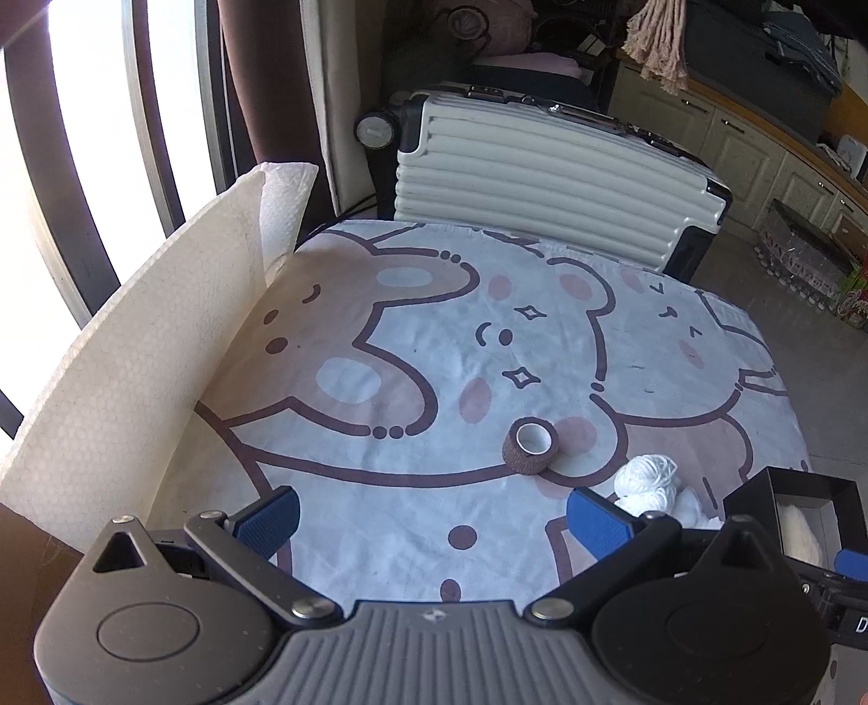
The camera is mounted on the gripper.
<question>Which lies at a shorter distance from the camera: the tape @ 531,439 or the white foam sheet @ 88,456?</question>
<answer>The white foam sheet</answer>
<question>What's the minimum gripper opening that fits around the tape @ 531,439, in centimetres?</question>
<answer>4.3 cm</answer>
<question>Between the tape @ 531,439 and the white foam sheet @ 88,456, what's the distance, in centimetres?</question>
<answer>35.1 cm</answer>
